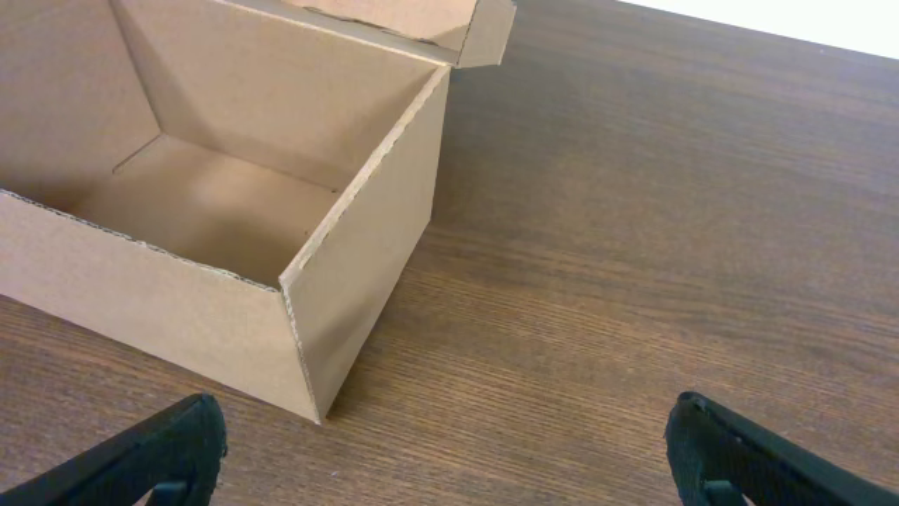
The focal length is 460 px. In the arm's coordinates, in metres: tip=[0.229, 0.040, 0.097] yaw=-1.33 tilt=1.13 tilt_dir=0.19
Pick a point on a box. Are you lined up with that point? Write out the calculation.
Box: at (222, 124)
Where the gripper would land, going straight down: below the image
Offset right in the image ≈ -0.127 m
Offset up in the image ≈ 0.194 m
Image right, in the arm's axes = (cos(yaw), sin(yaw)) = (cos(-1.33), sin(-1.33)) = (0.238, -0.971)
Image up, in the arm's axes = (-sin(yaw), cos(yaw)) = (0.971, 0.238)
Move = offset right × image right + offset up × image up = -0.127 × (0.238, -0.971) + 0.194 × (0.971, 0.238) = (0.158, 0.169) m
Target = tip + move = (0.229, 0.040) + (0.158, 0.169) = (0.387, 0.209) m
Length of the move = √(0.158² + 0.169²) = 0.231 m
Lined up (within 0.02 m)? 0.231 ≥ 0.02, so no
